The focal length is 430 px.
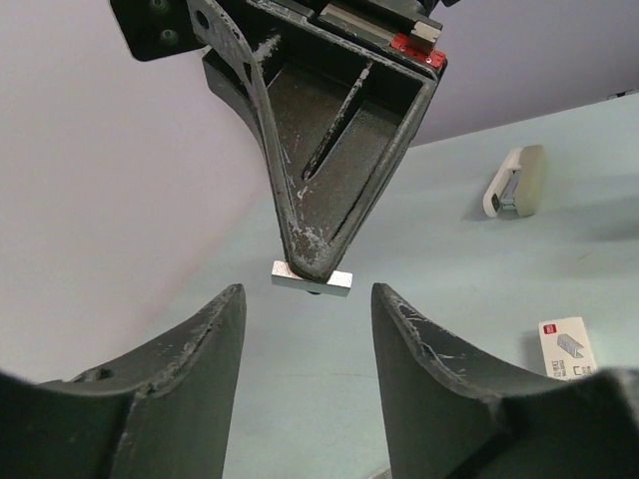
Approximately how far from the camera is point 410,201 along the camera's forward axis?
23.39 inches

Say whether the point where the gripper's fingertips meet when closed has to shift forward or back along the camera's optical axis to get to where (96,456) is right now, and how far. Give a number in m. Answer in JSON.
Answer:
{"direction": "back", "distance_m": 0.098}

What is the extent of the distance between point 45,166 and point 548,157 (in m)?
0.694

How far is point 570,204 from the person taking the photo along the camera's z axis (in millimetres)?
436

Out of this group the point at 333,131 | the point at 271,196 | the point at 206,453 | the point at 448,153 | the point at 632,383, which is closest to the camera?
the point at 632,383

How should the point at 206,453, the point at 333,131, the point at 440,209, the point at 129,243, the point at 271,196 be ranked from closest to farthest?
the point at 206,453 → the point at 333,131 → the point at 440,209 → the point at 129,243 → the point at 271,196

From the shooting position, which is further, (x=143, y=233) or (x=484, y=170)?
(x=143, y=233)

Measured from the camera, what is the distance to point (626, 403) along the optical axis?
3.3 cm

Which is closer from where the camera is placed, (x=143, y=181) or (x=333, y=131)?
(x=333, y=131)

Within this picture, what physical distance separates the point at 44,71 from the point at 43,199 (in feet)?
0.644

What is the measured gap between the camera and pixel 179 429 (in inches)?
2.83

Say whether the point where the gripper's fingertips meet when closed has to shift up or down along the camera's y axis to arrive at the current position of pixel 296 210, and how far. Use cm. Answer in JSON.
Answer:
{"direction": "up", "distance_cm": 2.8}

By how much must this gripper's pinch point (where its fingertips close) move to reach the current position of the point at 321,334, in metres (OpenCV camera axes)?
(0.006, 0.087, 0.323)

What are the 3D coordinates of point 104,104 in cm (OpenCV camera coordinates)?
(-35.8, -22.5, 70.7)

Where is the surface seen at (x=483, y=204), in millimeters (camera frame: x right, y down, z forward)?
(194, -42, 507)

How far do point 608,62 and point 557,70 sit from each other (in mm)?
61

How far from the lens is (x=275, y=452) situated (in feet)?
1.250

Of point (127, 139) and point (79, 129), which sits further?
point (127, 139)

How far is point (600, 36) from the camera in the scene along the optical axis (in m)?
0.567

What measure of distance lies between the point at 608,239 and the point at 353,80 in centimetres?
33.2

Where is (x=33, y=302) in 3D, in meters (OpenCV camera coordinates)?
(-0.408, 0.090, 0.603)

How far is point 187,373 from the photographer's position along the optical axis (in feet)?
0.250

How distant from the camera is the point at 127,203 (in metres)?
0.719

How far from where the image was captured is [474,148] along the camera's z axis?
618mm

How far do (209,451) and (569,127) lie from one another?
1.941 feet

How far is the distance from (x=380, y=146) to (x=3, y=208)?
633mm

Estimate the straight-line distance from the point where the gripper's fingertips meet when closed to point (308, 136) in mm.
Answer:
55
